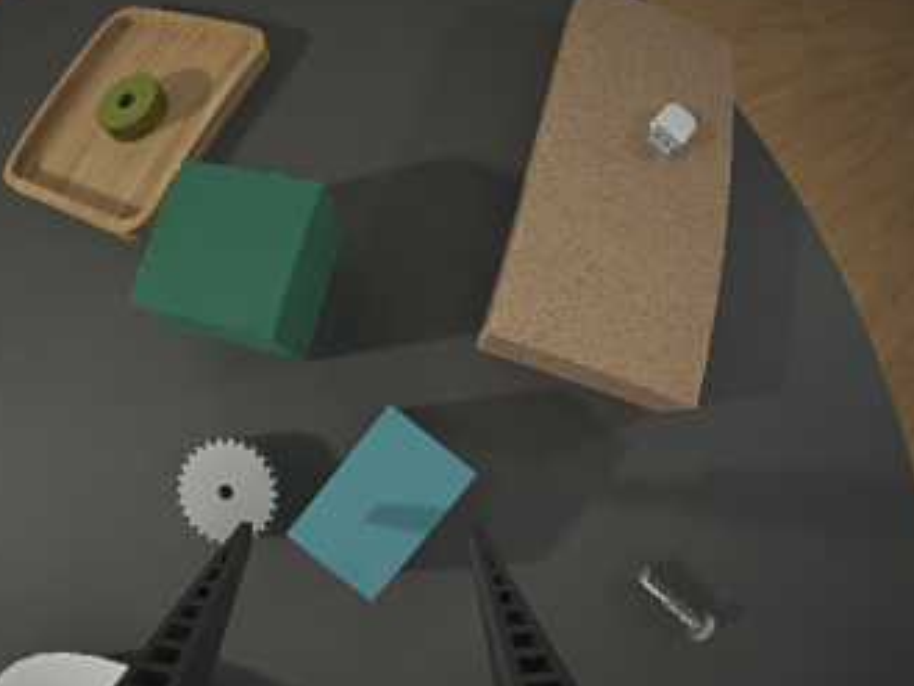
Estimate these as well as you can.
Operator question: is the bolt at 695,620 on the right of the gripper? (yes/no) Yes.
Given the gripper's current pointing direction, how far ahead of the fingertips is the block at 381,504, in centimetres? 2.1 cm.
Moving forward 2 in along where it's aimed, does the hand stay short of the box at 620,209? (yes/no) Yes.
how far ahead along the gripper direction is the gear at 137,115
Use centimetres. 11.9 cm.
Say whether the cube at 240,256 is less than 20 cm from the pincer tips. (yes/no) Yes.
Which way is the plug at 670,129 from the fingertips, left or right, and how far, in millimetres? 137 mm right.
